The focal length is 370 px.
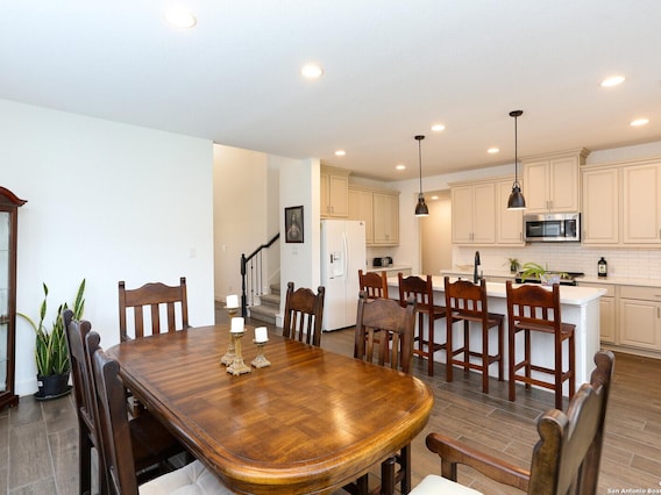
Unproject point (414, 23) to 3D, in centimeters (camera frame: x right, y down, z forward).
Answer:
(47, -125, 204)

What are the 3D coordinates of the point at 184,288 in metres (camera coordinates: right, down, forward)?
(-1.11, 0.31, 2.79)

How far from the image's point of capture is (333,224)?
17.9 ft

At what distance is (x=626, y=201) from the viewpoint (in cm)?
442

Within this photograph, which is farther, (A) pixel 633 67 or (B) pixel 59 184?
(B) pixel 59 184

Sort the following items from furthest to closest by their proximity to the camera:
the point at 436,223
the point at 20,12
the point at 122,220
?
the point at 436,223
the point at 122,220
the point at 20,12

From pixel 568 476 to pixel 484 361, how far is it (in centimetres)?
263

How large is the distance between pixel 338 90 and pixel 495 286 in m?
2.46

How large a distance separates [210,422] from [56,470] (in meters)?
1.70

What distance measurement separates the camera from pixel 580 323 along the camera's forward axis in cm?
304

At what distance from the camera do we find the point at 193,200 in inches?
169

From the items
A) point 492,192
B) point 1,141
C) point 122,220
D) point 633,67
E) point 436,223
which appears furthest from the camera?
point 436,223

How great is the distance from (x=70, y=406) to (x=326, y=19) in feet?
11.4

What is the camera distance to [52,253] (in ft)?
11.1

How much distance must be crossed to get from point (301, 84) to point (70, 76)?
1679 millimetres

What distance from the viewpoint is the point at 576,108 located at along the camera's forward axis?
131 inches

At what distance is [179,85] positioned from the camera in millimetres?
2838

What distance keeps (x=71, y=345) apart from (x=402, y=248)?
617 cm

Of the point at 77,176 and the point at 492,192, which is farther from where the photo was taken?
the point at 492,192

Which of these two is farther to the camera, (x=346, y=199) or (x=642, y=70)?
(x=346, y=199)

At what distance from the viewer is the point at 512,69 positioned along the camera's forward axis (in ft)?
8.45

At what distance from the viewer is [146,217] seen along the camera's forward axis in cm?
394

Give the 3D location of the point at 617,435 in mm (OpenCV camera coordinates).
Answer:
(1971, 1291, 2479)
